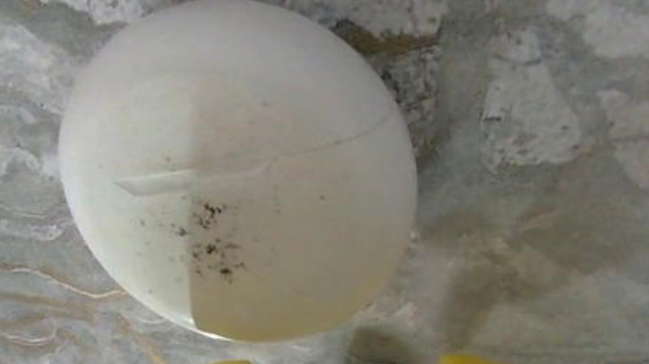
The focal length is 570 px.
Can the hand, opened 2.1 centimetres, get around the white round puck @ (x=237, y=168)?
no
